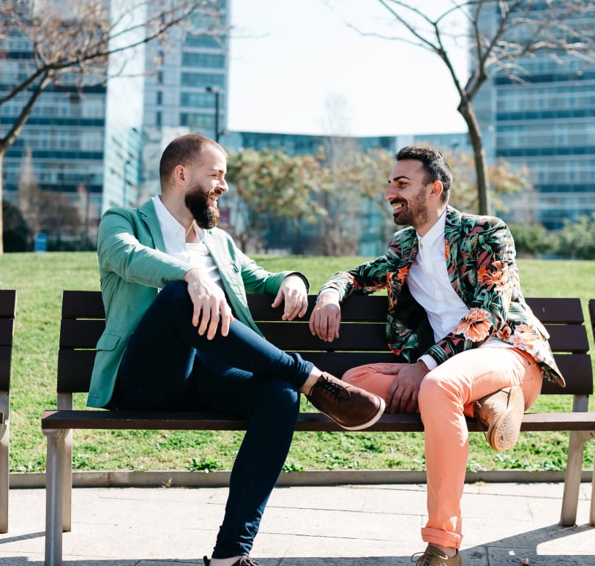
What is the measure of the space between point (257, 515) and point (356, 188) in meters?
47.9

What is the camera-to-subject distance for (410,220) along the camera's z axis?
4.14 m

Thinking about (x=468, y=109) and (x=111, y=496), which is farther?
(x=468, y=109)

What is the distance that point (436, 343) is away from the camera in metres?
3.83

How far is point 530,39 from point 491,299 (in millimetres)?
15397

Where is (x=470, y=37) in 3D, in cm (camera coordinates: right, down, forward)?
(346, -488, 1709)

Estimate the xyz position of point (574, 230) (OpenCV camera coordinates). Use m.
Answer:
(16.25, -3.10, 50.58)

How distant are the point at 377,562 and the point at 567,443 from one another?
2.60 meters

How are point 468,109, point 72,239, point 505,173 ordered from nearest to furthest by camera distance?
point 468,109, point 505,173, point 72,239

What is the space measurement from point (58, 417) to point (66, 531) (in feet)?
3.27

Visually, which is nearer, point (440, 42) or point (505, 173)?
point (440, 42)

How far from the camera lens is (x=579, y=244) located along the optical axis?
49656 millimetres

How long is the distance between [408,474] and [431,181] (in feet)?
6.40

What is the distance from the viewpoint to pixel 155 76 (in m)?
20.4

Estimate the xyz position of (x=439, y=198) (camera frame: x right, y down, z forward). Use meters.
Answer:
(0.68, -0.41, 4.14)

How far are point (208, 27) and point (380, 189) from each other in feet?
96.3

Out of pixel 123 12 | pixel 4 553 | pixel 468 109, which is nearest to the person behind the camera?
pixel 4 553

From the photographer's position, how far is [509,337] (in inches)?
151

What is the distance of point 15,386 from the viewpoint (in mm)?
6601

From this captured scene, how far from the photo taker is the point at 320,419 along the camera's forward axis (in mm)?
3487

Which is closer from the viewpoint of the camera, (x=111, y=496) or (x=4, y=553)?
(x=4, y=553)

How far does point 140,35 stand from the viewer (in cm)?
2012

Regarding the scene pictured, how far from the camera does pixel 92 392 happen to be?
12.2 ft
